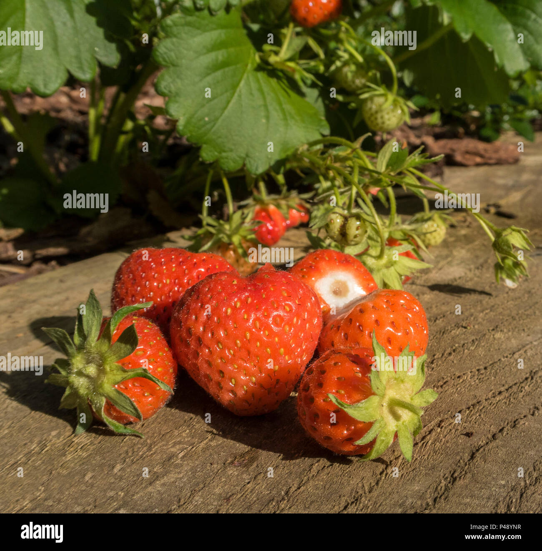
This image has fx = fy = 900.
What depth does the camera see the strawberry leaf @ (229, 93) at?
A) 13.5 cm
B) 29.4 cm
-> B
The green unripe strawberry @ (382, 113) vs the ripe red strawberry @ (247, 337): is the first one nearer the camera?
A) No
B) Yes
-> A
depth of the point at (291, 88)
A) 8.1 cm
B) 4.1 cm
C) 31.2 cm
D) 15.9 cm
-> C
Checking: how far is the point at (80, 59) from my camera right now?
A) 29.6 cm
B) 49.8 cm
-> A
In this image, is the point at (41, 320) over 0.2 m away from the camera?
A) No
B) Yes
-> B
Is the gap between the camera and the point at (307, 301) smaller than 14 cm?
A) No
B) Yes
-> A
